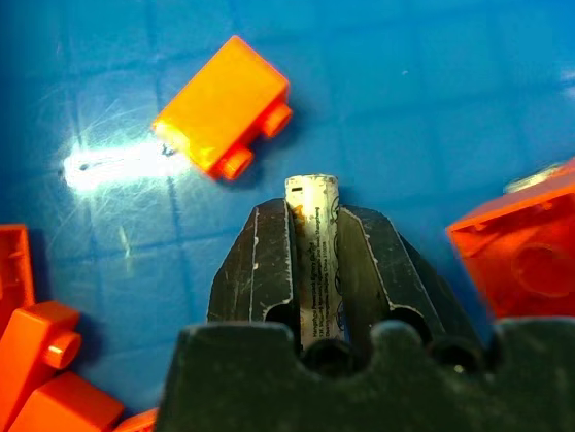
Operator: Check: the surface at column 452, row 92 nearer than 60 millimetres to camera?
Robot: no
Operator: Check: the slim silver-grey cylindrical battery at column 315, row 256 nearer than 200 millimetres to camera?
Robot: yes
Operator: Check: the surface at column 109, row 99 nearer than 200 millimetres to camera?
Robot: yes
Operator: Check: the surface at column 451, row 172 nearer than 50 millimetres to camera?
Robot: no
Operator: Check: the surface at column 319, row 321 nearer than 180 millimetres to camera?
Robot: yes
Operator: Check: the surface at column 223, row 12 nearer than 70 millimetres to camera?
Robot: no
